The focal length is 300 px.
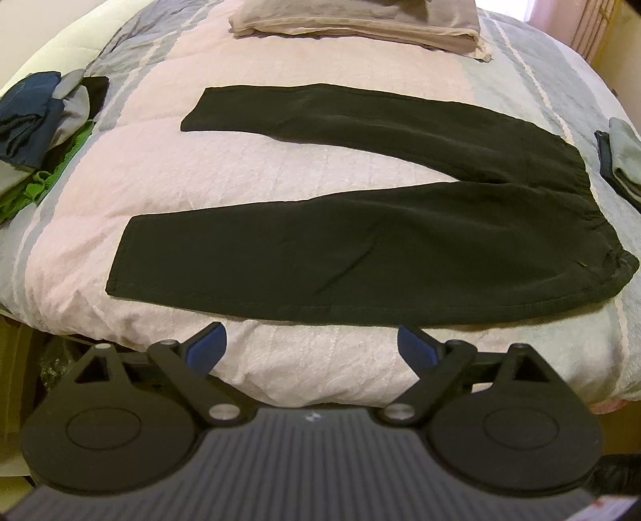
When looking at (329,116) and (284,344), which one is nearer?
(284,344)

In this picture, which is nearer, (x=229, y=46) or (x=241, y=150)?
(x=241, y=150)

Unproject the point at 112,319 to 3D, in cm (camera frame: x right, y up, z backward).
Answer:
(-29.4, -7.4, -34.1)

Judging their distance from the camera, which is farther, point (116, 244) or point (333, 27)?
point (333, 27)

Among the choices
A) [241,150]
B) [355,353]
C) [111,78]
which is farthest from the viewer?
[111,78]

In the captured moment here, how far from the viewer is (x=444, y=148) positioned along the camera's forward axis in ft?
1.409

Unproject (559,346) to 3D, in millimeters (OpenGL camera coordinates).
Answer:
(338, -112, -309)

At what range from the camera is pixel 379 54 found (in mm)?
588

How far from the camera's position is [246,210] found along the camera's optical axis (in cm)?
39.4

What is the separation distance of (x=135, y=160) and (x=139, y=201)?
0.116 meters

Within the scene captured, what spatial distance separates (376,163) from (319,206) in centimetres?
12.2

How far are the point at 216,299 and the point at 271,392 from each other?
0.129 meters

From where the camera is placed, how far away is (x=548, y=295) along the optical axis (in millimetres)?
325

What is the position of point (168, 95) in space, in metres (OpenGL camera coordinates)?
(-0.361, 0.407, -0.552)

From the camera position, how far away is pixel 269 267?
0.360 m

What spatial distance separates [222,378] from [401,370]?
20.8 cm

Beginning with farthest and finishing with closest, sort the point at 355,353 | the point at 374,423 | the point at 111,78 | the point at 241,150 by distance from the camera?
1. the point at 111,78
2. the point at 241,150
3. the point at 355,353
4. the point at 374,423

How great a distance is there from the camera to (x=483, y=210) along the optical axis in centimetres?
38.2

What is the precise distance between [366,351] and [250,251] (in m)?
0.186

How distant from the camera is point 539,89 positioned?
1.813 ft

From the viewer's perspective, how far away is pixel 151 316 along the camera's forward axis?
1.121 feet

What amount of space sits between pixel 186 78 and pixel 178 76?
0.133ft

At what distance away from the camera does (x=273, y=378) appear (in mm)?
320
